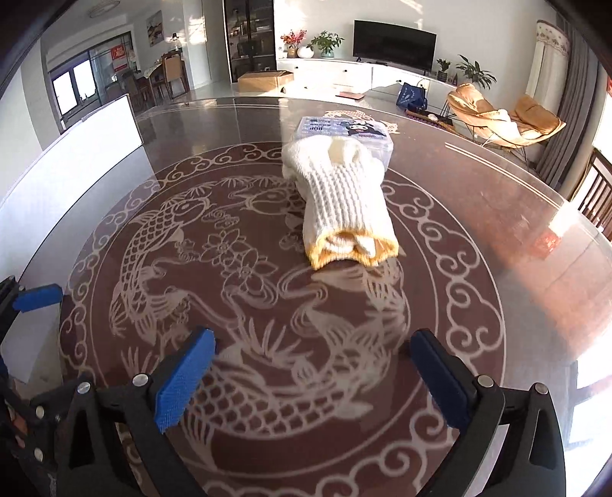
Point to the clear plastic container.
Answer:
(344, 127)

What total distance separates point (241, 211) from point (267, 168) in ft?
0.20

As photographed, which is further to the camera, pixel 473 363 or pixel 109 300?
pixel 109 300

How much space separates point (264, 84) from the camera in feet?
6.87

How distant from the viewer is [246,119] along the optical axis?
0.29 meters

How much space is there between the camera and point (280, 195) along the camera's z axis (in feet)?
0.57

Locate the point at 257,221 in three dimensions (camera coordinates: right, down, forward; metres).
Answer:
(-0.035, -0.028, 0.156)

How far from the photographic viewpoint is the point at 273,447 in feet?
0.26

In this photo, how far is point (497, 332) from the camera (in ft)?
0.34

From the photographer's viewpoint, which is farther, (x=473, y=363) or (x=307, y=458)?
(x=473, y=363)

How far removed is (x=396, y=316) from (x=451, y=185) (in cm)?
15.6

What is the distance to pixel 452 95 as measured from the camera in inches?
44.65

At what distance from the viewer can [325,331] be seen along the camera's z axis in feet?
0.36

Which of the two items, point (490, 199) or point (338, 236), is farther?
point (490, 199)

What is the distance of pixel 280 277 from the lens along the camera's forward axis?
0.13 meters

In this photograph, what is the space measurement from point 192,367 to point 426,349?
98mm

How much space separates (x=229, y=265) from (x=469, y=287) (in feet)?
0.49

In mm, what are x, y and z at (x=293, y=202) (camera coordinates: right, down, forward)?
(-12, -43, 167)

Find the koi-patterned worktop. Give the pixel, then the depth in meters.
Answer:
[497, 214], 0.167 meters
